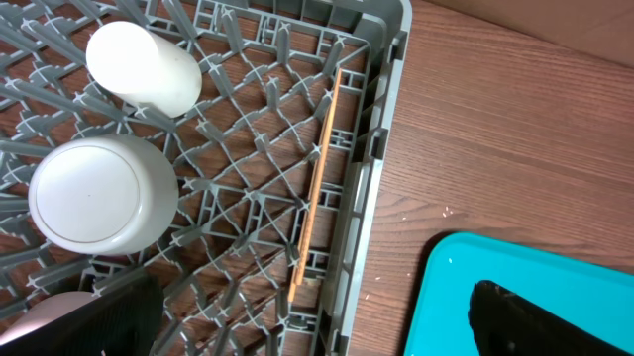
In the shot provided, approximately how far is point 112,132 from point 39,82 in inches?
3.37

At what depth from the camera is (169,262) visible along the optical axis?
0.351 m

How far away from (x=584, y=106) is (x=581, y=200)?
5.10 inches

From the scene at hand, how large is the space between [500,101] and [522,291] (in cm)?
24.9

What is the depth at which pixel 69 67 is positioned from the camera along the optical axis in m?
0.343

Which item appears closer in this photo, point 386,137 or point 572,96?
point 386,137

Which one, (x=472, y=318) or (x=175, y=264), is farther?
(x=175, y=264)

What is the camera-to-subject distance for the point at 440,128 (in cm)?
41.1

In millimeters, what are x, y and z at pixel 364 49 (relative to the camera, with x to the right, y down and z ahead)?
(55, -154, 383)

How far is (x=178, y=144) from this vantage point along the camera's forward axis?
1.155ft

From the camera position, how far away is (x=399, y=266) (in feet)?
1.299

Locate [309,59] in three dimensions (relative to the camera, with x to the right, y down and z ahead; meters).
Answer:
(-0.010, -0.139, 0.377)

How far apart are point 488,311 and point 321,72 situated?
328 millimetres

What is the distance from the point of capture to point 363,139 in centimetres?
34.9

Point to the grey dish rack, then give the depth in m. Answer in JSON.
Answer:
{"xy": [385, 99], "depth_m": 0.299}

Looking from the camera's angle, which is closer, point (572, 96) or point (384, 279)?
point (384, 279)

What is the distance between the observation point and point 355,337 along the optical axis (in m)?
0.385

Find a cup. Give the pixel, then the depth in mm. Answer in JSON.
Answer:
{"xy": [144, 67], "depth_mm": 258}

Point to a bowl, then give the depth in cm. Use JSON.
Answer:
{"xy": [99, 193], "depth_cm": 26.4}

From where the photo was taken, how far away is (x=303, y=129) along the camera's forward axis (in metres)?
0.382
